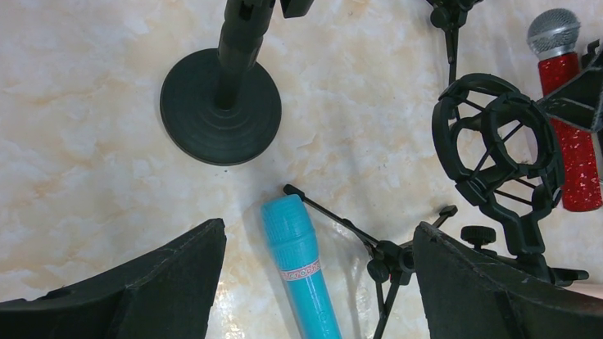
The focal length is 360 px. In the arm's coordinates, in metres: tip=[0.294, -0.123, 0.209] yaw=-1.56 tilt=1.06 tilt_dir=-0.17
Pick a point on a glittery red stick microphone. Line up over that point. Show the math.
Glittery red stick microphone: pixel (554, 29)
Where the gripper would land: (250, 237)
Offset right in the picture: about 0.334 m
Offset up in the picture: about 0.242 m
Picture right, in the arm's axes = (cos(yaw), sin(yaw)) = (cos(-1.56), sin(-1.56)) = (0.011, -1.000)
Picture up, in the arm's axes = (-sin(yaw), cos(yaw)) = (1.000, 0.011)
Move = offset right * picture right + offset up * picture up = 0.334 * (0.011, -1.000) + 0.242 * (1.000, 0.011) = (0.246, -0.331) m
New position = tip + move = (0.294, -0.123) + (0.246, -0.331) = (0.540, -0.454) m
Distance to move = sqrt(0.246^2 + (-0.331)^2) = 0.412 m
Lined up already (within 0.02 m)? 0.412 >= 0.02, so no
